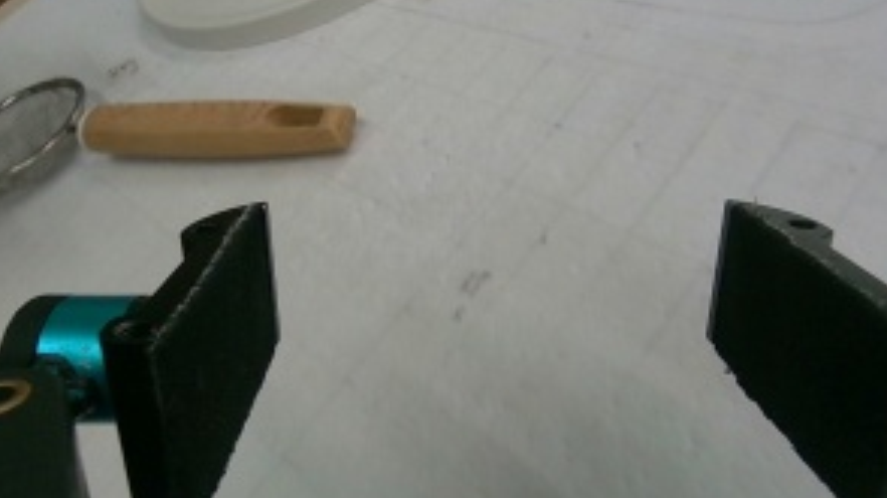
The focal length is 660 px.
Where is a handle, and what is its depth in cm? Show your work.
Location: (218, 128)
Opposite edges: (218, 101), (218, 158)
Span in the image = 158 − 101 = 57 px
Physical span ≈ 2.1 cm
Depth = focal length × physical span / span in the image = 660 × 2.1 / 57 = 24.3 cm
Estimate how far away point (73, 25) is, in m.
0.380
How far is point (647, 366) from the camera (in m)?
0.142
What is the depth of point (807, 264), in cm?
8.1
